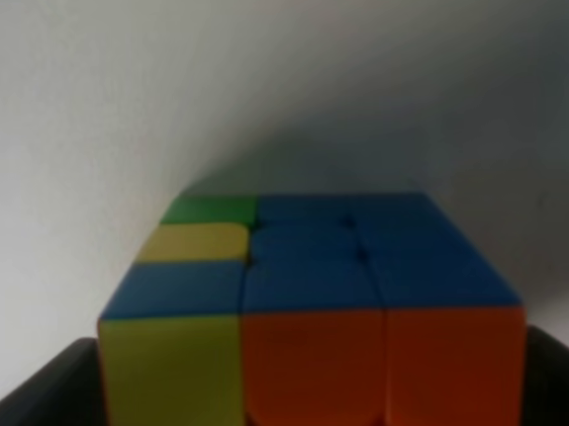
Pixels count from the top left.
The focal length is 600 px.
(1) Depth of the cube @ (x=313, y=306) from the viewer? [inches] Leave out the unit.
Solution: 3.4
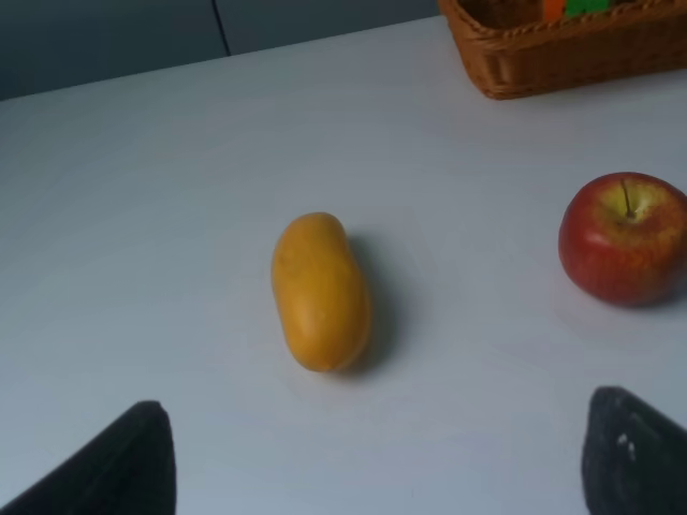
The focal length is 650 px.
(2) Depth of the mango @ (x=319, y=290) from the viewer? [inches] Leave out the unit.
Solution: 15.8
